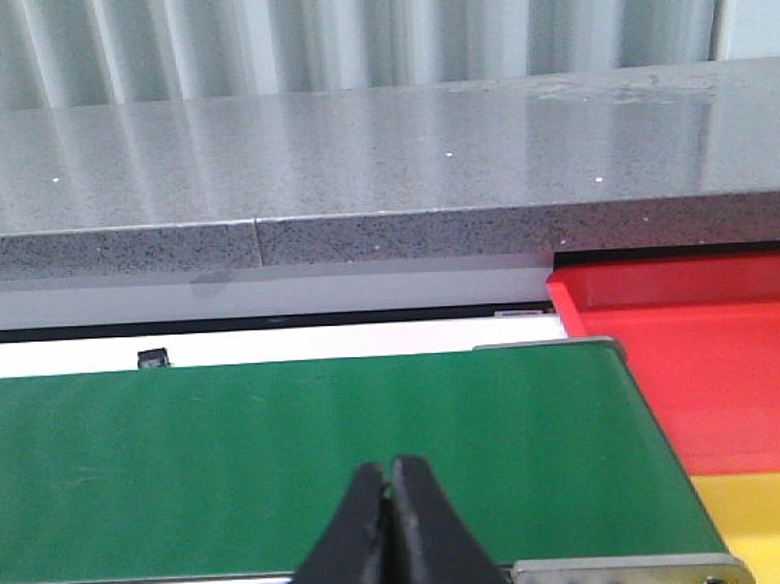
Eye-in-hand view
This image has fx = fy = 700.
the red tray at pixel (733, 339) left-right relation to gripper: right
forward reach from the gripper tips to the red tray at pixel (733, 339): 36.3 cm
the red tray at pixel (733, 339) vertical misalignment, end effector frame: 11.3 cm down
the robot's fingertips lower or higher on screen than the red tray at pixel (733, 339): lower
